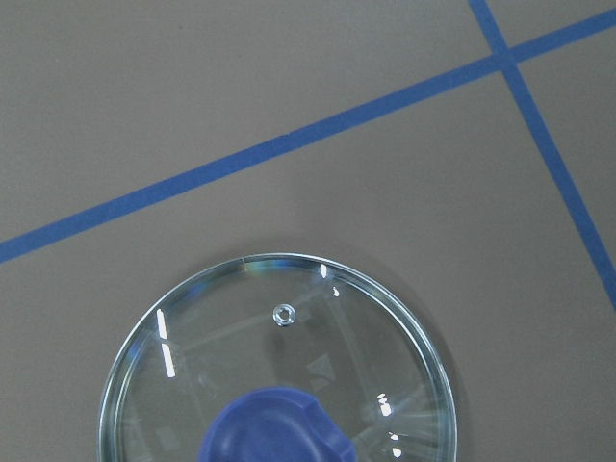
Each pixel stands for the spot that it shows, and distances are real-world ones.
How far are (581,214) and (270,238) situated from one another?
0.574 ft

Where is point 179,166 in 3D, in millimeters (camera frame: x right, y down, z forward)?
(-70, -36, 243)

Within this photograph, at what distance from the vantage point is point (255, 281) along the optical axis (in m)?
0.237

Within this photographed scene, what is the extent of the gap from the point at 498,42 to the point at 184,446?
282 millimetres

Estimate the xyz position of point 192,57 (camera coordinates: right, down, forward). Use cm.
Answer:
(-6.5, -9.8, 25.0)

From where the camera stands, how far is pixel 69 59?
0.807ft

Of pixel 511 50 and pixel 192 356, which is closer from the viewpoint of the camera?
pixel 192 356

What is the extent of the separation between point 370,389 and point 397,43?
0.193 meters

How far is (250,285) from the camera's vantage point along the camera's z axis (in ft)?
0.778

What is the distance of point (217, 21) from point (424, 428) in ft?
0.820

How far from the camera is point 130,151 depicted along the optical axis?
9.53 inches

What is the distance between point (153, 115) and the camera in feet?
0.804

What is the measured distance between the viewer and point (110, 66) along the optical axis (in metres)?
0.247

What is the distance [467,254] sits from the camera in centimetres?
24.5

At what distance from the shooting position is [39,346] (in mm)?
229

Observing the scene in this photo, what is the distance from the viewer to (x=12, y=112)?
0.241m

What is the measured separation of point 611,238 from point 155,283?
0.253 metres

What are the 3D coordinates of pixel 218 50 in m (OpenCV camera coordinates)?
(-0.050, -0.103, 0.251)

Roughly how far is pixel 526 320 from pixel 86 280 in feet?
0.776

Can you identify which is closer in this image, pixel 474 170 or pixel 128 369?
pixel 128 369
